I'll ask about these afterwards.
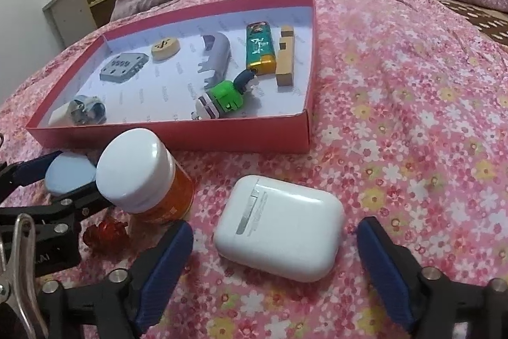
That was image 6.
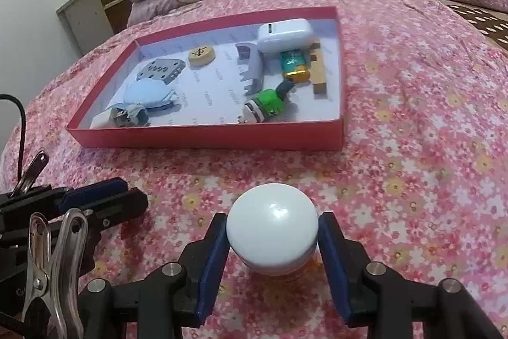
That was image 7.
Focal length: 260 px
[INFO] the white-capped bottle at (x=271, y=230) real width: 4.0cm
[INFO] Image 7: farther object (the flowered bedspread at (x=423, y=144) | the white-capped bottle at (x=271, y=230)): the flowered bedspread
